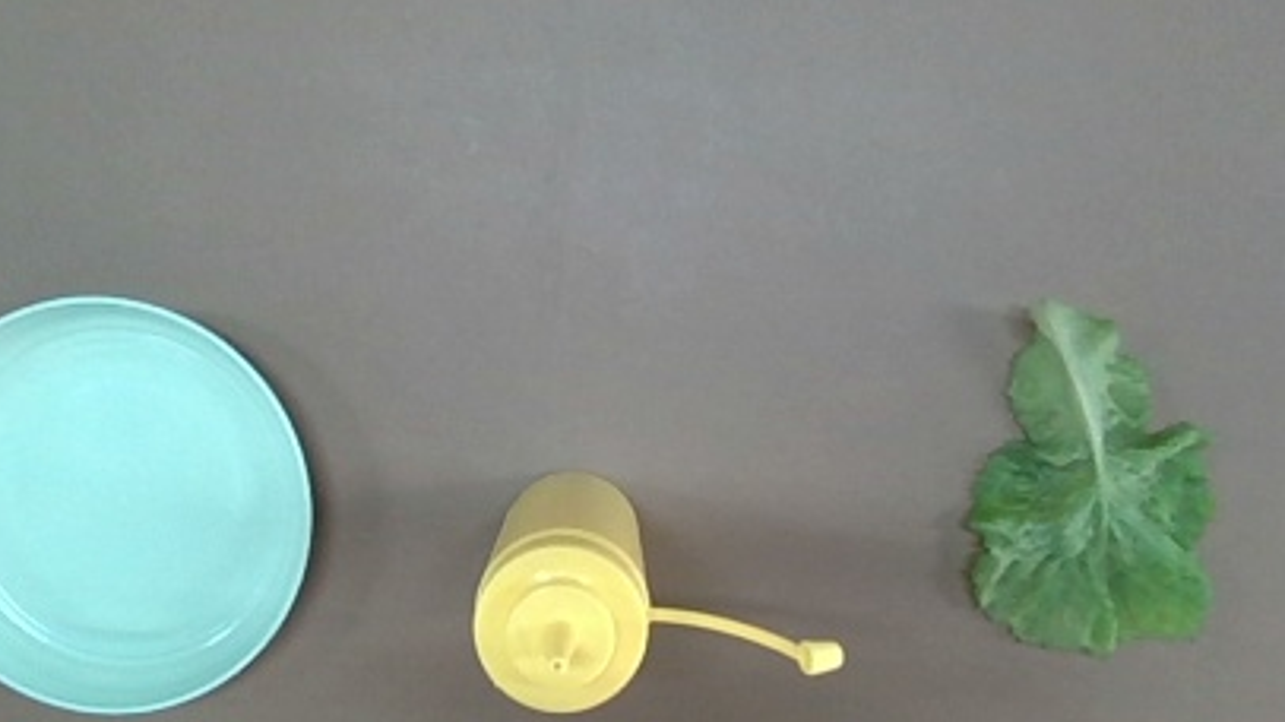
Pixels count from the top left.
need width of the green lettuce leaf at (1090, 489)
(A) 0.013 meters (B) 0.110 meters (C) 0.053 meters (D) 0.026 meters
(B)
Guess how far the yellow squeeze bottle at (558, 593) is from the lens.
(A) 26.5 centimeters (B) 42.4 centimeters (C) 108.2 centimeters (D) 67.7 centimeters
(B)
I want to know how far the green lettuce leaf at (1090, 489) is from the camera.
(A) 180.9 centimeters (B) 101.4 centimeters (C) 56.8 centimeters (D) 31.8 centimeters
(C)
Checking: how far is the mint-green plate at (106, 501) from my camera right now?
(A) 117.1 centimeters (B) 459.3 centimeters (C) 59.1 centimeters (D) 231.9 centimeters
(C)
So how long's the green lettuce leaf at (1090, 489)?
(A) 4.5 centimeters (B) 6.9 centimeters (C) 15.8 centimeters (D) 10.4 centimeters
(C)
